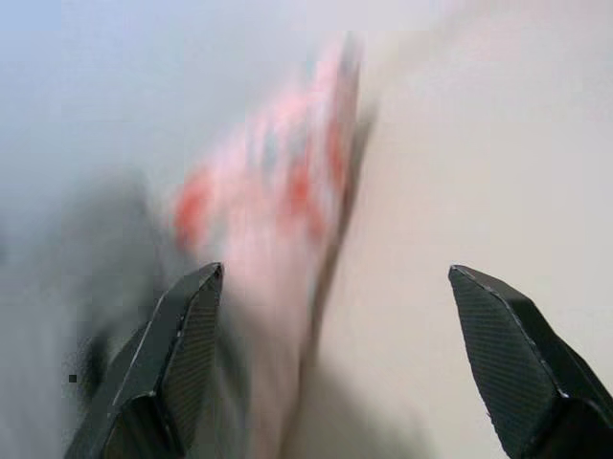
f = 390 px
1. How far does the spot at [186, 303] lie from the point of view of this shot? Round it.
8 centimeters
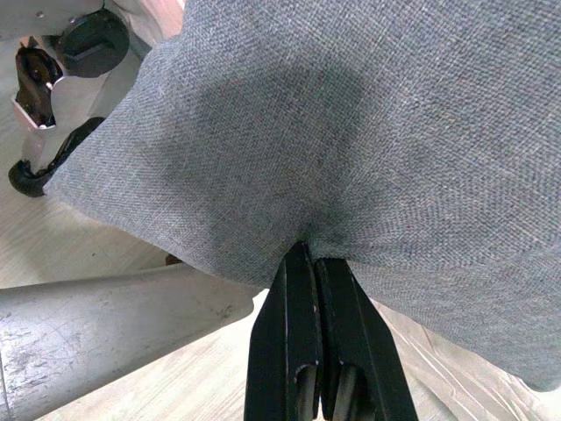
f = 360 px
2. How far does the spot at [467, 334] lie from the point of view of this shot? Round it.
12 centimeters
